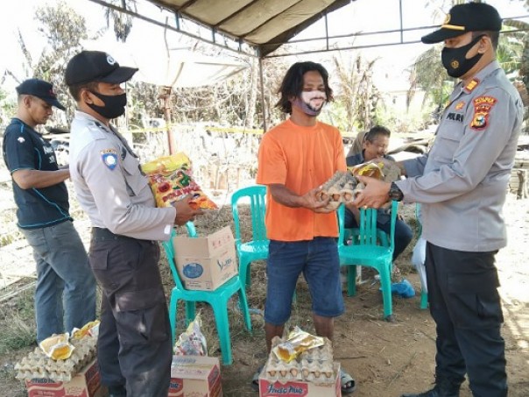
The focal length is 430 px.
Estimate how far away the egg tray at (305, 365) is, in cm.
201.8
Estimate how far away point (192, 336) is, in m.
2.496
